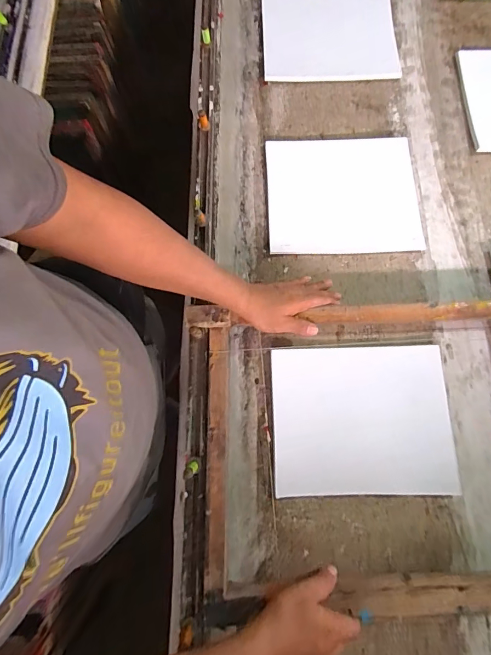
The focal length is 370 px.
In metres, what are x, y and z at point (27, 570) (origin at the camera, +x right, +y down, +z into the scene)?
(-0.155, 0.167, 0.335)

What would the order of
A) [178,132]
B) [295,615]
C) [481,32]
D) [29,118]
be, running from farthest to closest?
[178,132], [481,32], [295,615], [29,118]

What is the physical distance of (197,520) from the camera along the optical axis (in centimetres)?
59.3

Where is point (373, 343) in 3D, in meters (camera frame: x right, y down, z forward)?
(0.213, 0.017, 0.611)

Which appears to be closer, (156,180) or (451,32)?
(451,32)

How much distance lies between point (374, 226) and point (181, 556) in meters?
0.569

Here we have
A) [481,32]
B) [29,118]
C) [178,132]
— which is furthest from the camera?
[178,132]

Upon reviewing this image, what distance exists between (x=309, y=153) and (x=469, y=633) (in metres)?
0.750

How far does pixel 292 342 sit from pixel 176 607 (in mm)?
370

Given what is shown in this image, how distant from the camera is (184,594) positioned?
58.5 cm

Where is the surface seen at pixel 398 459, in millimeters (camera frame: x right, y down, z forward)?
(231, 181, 585)

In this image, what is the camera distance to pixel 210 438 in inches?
22.93

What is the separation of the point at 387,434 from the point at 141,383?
0.372 meters

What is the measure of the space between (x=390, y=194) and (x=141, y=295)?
47.1cm

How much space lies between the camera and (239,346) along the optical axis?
636 millimetres

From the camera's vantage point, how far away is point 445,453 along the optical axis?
56.8 centimetres

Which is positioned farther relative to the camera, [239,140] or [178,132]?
[178,132]

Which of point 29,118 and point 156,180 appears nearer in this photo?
point 29,118

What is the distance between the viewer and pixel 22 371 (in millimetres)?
292

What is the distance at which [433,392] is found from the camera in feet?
1.909

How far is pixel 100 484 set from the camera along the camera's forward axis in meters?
0.394

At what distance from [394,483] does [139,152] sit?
1.365m

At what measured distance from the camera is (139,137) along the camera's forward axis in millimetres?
1378
